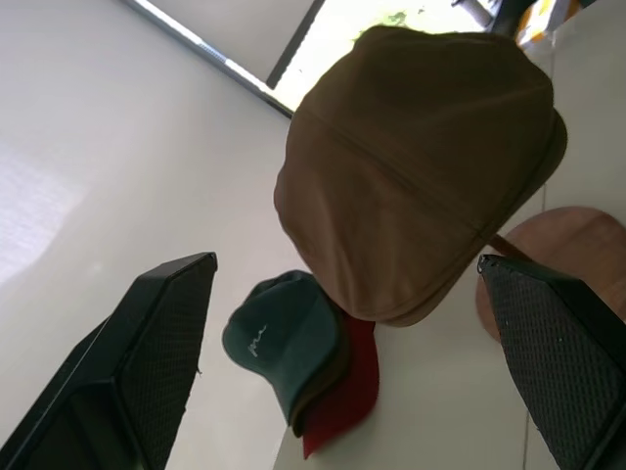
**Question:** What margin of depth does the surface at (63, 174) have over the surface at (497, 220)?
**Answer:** 498 millimeters

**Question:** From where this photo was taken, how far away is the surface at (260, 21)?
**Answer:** 936 millimeters

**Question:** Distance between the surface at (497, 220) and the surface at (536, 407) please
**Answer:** 135 millimeters

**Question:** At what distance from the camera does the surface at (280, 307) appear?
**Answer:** 557 millimeters

